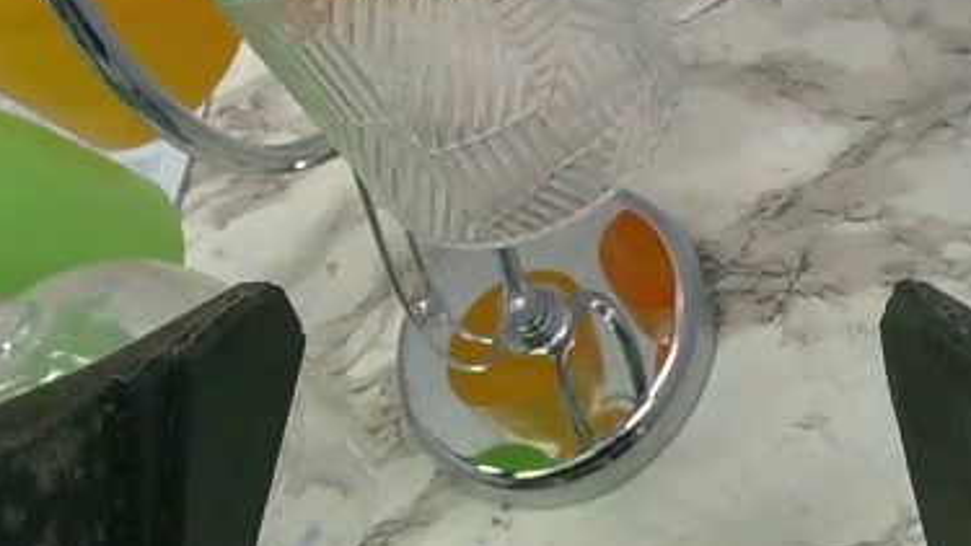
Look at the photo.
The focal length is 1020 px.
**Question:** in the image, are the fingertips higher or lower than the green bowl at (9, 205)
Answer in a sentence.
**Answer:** The fingertips are lower in the image.

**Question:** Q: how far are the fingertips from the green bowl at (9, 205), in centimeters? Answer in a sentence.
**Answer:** The distance separating the green bowl at (9, 205) from the fingertips is 19.6 centimeters.

